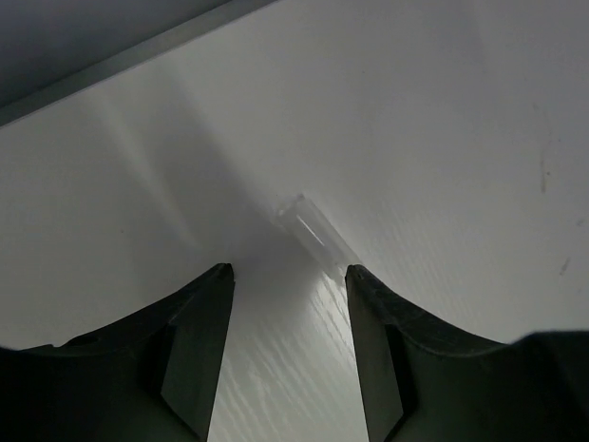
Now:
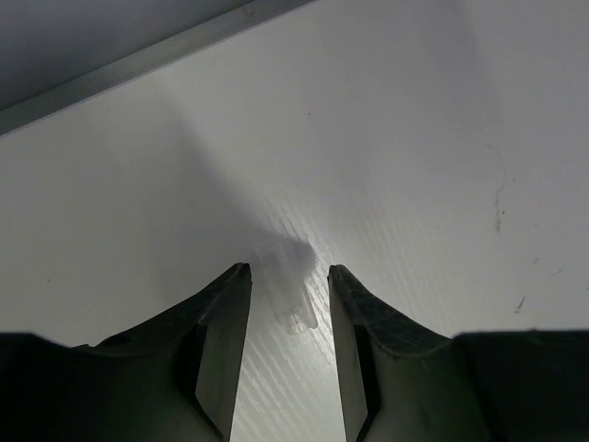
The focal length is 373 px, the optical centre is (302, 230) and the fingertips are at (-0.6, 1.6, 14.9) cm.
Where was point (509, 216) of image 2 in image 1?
[555, 176]
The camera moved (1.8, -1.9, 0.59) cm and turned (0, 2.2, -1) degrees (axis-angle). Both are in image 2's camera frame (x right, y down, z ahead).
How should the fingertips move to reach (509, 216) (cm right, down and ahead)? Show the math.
Match in image 1: (555, 176)
Lens distortion: small
With the camera's turn undone = (555, 176) rotated by (0, -2.2, 1) degrees = (535, 182)
Parallax in y = 182 - 216 = -34 px
Pixels from centre = 182 - 230 = -48 px
Depth = (focal length * move down - pixels from centre * move ahead) / parallax = (373 * (-1.9) - (-48) * 0.59) / (-34) = (-708.7 - (-28.32)) / (-34) = -680.38 / (-34) = 20.0 cm
Right of the camera = (x - centre x) * depth / focal length = (509 - 302) * 20.0 / 373 = 11.1 cm
Down from the camera = (y - centre y) * depth / focal length = (216 - 230) * 20.0 / 373 = -0.8 cm
Offset = (right, down, depth) - fingertips = (11.1, -0.8, 20.0) - (-0.6, 1.6, 14.9) = (11.7, -2.4, 5.1) cm
If I closed now, would that point be between the fingertips? no
